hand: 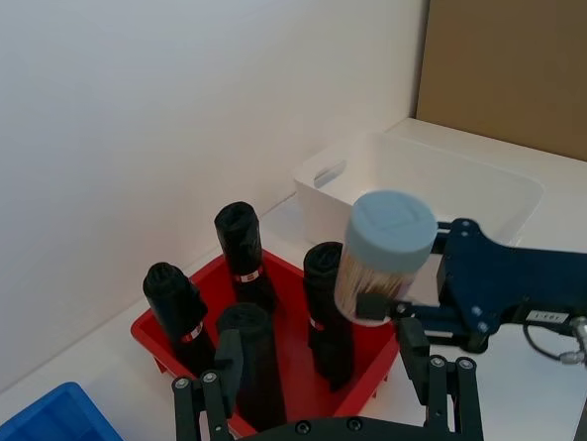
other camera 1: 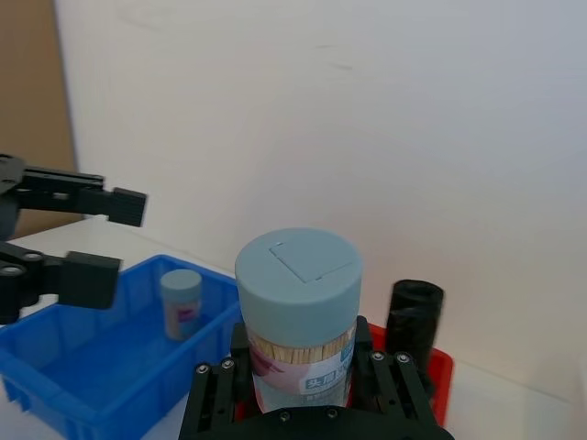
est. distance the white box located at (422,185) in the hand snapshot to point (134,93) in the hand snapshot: 437mm
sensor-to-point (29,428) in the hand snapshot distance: 359mm
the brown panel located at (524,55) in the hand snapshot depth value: 740mm
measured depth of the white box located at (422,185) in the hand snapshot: 624mm
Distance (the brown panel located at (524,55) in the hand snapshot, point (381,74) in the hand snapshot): 280mm
